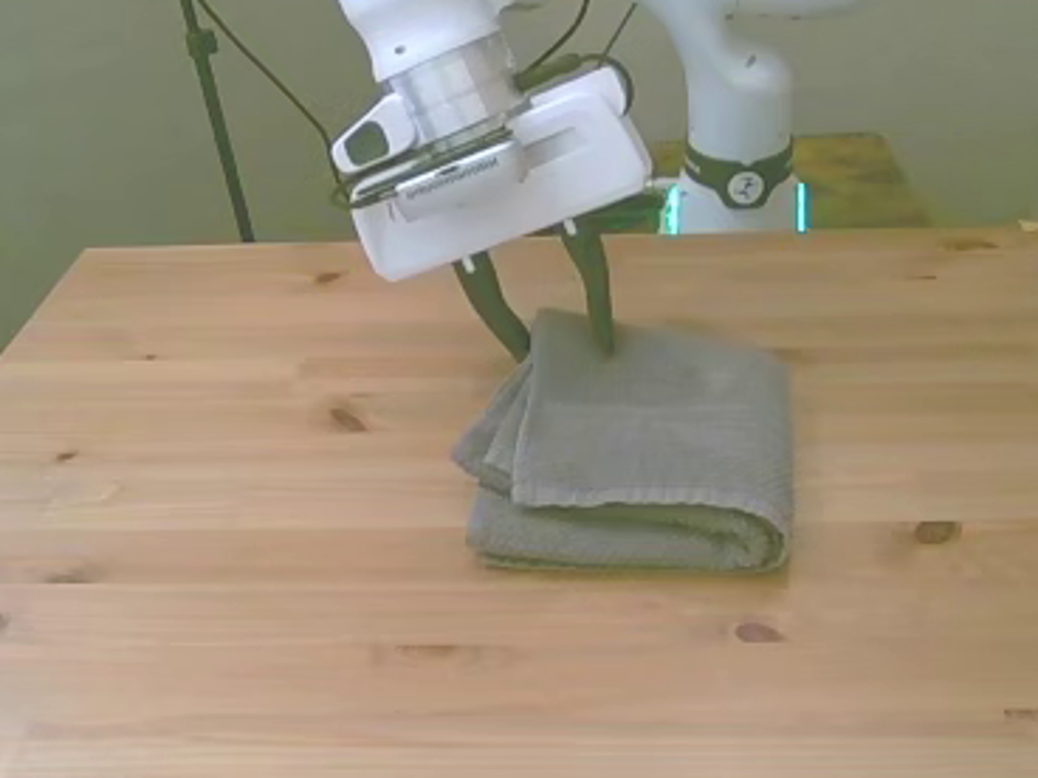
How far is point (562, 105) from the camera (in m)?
0.689
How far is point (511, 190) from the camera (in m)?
0.716
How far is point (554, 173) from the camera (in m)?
0.706
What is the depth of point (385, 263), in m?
0.750
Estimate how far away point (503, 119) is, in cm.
70.1
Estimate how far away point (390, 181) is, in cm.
72.3
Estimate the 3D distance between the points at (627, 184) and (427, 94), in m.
0.136
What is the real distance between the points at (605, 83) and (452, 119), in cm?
9.8
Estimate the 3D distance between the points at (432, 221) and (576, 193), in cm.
9.9
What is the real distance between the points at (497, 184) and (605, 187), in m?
0.070
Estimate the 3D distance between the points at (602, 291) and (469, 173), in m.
0.116
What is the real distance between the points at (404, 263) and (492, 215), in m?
0.072
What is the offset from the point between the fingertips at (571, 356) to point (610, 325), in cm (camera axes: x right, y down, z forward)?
2.7, -2.2, -2.6
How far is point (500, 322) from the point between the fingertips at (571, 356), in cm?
5.5
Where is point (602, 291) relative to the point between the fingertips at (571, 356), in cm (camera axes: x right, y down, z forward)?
2.1, -4.4, -3.3
